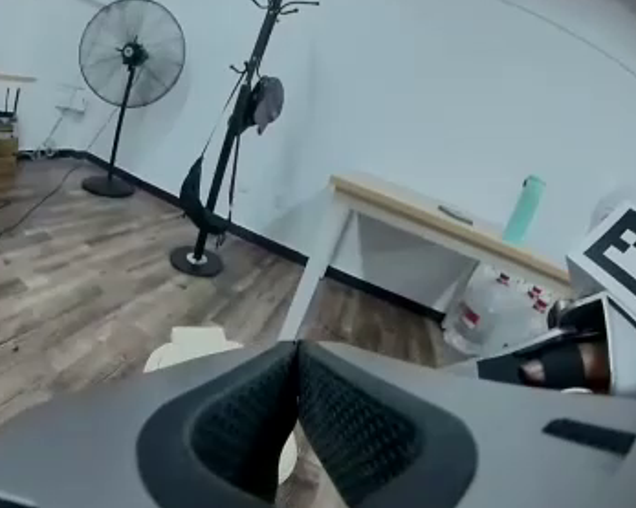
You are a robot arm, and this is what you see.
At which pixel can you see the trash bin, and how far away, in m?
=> I don't see the trash bin anywhere in the frame.
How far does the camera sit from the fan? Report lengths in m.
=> 1.50 metres
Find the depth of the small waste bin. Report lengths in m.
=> I don't see any small waste bin in this image.
